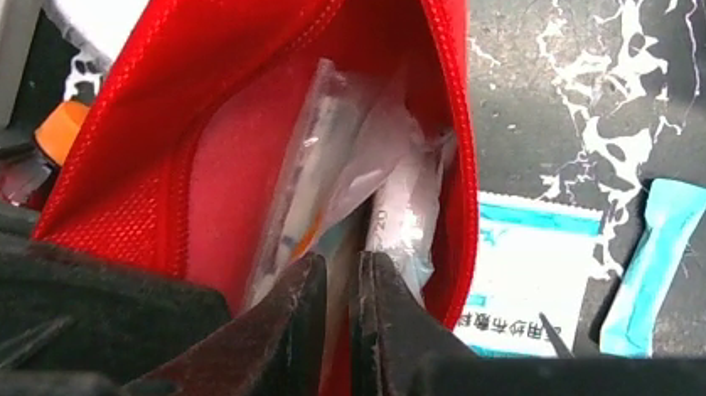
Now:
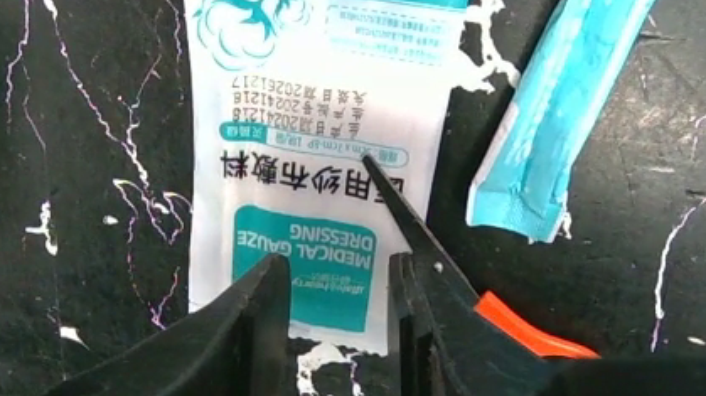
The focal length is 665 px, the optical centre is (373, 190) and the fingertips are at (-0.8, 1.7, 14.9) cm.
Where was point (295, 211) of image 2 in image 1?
[498, 347]
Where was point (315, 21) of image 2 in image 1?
[519, 240]
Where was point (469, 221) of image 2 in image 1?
[601, 350]
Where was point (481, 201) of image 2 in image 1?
[606, 339]
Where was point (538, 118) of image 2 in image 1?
[635, 293]
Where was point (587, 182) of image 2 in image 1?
[661, 329]
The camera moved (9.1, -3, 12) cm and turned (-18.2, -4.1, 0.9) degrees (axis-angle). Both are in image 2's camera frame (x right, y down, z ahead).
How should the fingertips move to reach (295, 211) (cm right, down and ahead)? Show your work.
Same point in image 1: (498, 347)
Lens distortion: small
With the camera's turn undone = (498, 347) rotated by (18.2, 4.1, -0.9) degrees = (546, 131)
Disparity in x = 546 - 295 = 251 px
Pixels from centre = 546 - 373 = 173 px
Depth = (focal length * move right - pixels from centre * move ahead) / disparity = (665 * 9.1 - 173 * 12) / 251 = (6051.5 - 2076) / 251 = 3975.5 / 251 = 15.8 cm
Right of the camera = (x - centre x) * depth / focal length = (295 - 373) * 15.8 / 665 = -1.9 cm
Down from the camera = (y - centre y) * depth / focal length = (211 - 190) * 15.8 / 665 = 0.5 cm
From the fingertips = (right, down, depth) - fingertips = (-1.9, 0.5, 15.8) - (-0.8, 1.7, 14.9) = (-1.1, -1.2, 0.9) cm
If I closed now, would that point be between the fingertips? maybe
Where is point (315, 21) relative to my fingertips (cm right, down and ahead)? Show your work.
Same point in image 1: (519, 240)
Lens distortion: small
With the camera's turn undone = (519, 240) rotated by (18.2, 4.1, -0.9) degrees = (574, 21)
Disparity in x = 574 - 315 = 259 px
Pixels from centre = 574 - 373 = 201 px
Depth = (focal length * move right - pixels from centre * move ahead) / disparity = (665 * 9.1 - 201 * 12) / 259 = (6051.5 - 2412) / 259 = 3639.5 / 259 = 14.1 cm
Right of the camera = (x - centre x) * depth / focal length = (315 - 373) * 14.1 / 665 = -1.2 cm
Down from the camera = (y - centre y) * depth / focal length = (21 - 190) * 14.1 / 665 = -3.6 cm
From the fingertips = (right, down, depth) - fingertips = (-1.2, -3.6, 14.1) - (-0.8, 1.7, 14.9) = (-0.4, -5.3, -0.8) cm
If I closed now, would that point be between the fingertips? no
